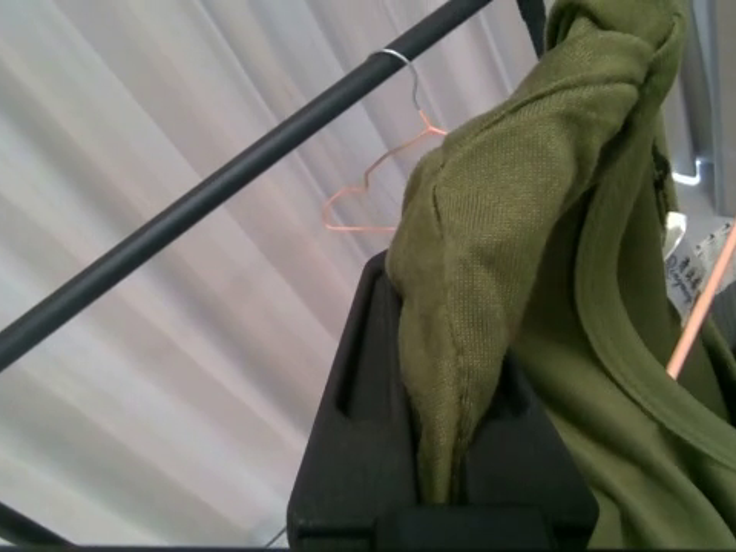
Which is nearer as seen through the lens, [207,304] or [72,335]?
[72,335]

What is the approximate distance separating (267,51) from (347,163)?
0.976ft

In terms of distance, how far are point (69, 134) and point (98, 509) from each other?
2.758 ft

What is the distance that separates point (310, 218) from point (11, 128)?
59.7cm

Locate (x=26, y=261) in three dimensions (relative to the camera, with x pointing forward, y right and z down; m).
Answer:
(0.912, -0.634, -0.027)

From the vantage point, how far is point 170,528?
125.0cm

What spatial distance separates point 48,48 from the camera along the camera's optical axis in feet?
2.722

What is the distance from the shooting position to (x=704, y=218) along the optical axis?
157.7 cm

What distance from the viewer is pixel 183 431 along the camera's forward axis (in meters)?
1.204

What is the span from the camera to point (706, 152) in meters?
1.570

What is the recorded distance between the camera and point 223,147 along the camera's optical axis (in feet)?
3.353

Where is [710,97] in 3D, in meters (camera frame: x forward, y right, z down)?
(1.394, 0.983, -0.512)

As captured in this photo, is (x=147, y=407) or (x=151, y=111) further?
(x=147, y=407)

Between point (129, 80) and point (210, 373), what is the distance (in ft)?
2.176

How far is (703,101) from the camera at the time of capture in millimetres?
1450

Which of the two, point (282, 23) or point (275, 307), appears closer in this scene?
point (282, 23)

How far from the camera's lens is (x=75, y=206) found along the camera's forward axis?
0.921m

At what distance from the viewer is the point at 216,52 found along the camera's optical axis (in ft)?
3.159

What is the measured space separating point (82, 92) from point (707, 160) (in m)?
1.768

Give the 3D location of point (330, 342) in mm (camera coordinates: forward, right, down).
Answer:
(1310, -96, 177)

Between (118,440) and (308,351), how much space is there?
1.614ft
